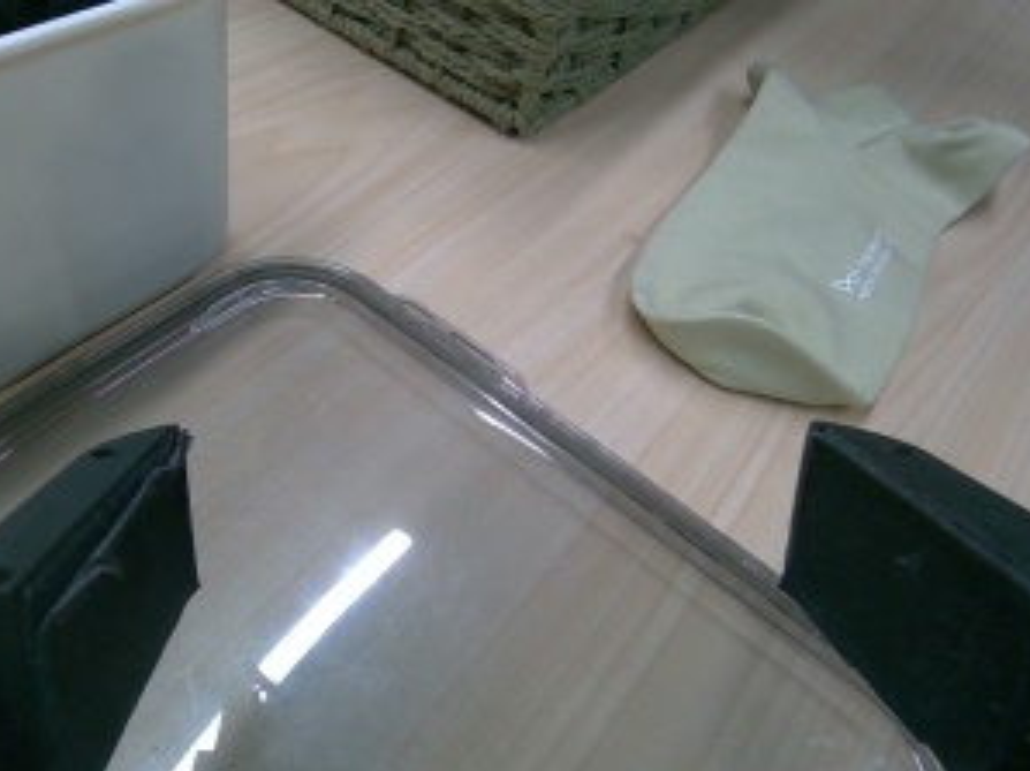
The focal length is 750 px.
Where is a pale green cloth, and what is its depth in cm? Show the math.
Pixel: (782, 264)
Opposite edges: (713, 165), (921, 289)
Size in the image = √((921 - 713)² + (289 - 165)²) = 242 px
Physical size ≈ 7.5 cm
Distance = focal length × physical size / size in the image = 750 × 7.5 / 242 = 23.2 cm
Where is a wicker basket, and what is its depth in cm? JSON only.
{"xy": [516, 60], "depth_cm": 23.2}
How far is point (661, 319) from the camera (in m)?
0.197
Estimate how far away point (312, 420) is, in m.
0.174
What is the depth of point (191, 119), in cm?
15.6
